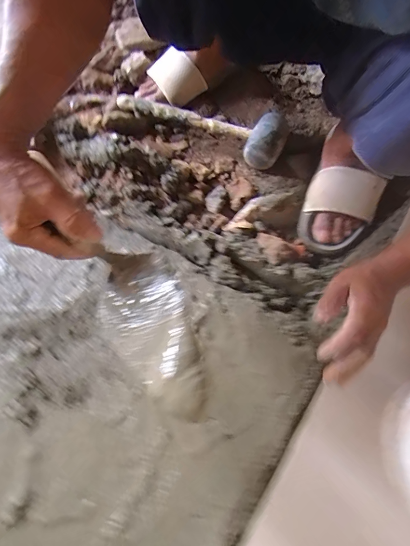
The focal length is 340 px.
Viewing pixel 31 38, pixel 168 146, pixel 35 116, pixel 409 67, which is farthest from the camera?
pixel 168 146

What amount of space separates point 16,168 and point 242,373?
34.5 centimetres

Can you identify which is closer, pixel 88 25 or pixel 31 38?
pixel 31 38

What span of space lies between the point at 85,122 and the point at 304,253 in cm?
46.3

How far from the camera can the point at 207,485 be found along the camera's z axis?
1.322 feet

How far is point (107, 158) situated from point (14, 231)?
31.4cm

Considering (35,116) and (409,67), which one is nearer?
(409,67)

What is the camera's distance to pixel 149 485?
404mm

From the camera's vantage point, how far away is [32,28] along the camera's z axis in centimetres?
27.6

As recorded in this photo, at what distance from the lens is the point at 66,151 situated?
0.571 m

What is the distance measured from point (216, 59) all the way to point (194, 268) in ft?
1.302

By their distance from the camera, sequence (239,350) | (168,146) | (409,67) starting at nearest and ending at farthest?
(409,67), (239,350), (168,146)

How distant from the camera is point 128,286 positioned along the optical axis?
1.062ft

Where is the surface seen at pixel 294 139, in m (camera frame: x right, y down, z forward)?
(0.164, -0.245, 0.613)

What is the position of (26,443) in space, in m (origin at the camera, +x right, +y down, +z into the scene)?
(-0.225, 0.216, 0.423)

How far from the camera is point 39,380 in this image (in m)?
0.451

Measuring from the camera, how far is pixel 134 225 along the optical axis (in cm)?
52.5

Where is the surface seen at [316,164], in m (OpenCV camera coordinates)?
(0.202, -0.196, 0.605)

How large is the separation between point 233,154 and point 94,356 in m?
0.417

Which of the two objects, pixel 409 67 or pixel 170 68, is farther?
pixel 170 68

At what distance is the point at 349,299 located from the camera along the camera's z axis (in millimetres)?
372

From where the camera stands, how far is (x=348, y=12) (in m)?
0.257

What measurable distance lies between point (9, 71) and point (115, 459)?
42.3 centimetres
